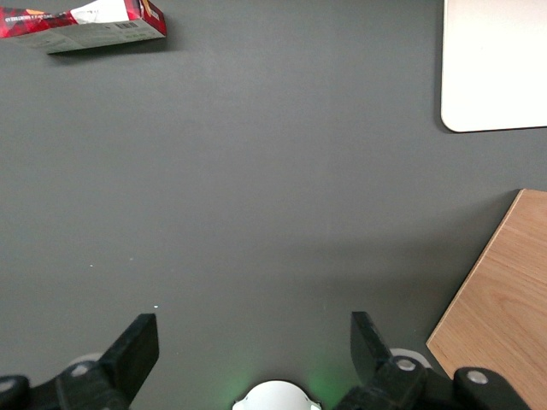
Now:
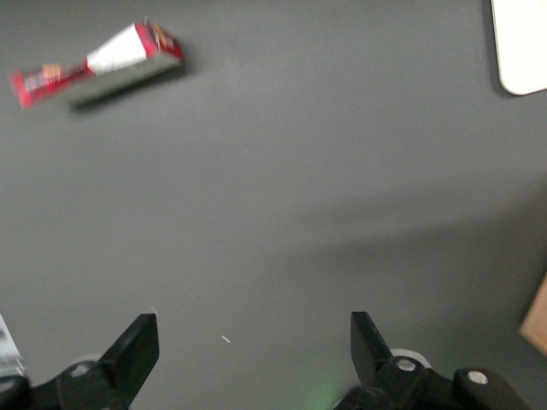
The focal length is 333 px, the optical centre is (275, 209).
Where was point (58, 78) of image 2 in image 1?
[40, 16]
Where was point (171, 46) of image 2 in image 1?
[156, 17]
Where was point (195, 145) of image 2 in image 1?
[161, 114]
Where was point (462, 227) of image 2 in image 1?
[390, 240]
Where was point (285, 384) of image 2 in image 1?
[203, 361]
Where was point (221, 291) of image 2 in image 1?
[159, 258]
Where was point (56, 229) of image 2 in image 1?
[8, 166]
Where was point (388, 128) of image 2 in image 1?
[339, 136]
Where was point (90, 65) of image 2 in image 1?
[73, 12]
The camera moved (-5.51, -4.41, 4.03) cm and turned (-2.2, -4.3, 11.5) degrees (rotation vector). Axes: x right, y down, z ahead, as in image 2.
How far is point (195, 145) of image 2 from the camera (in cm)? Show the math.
Same point in image 1: (161, 114)
Lens distortion: small
Without the rotation = (161, 114) rotated by (2.2, 4.3, -11.5) degrees = (170, 125)
Disparity in x = 170 − 195 = -25 px
Pixels from centre = 170 − 275 = -105 px
Depth = (focal length × move right − pixels from centre × move ahead) ÷ disparity = (333 × (-5.51) − (-105) × 4.03) ÷ (-25) = (-1834.83 − (-423.15)) ÷ (-25) = -1411.68 ÷ (-25) = 56.5 cm
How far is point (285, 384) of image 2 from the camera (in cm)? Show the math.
Same point in image 1: (203, 361)
Lens distortion: small
Without the rotation = (203, 361) rotated by (2.2, 4.3, -11.5) degrees = (259, 353)
Disparity in y = 353 − 384 = -31 px
Pixels from centre = 353 − 209 = 144 px
Depth = (focal length × move down − pixels from centre × move ahead) ÷ disparity = (333 × (-4.41) − 144 × 4.03) ÷ (-31) = (-1468.53 − 580.32) ÷ (-31) = -2048.85 ÷ (-31) = 66.1 cm
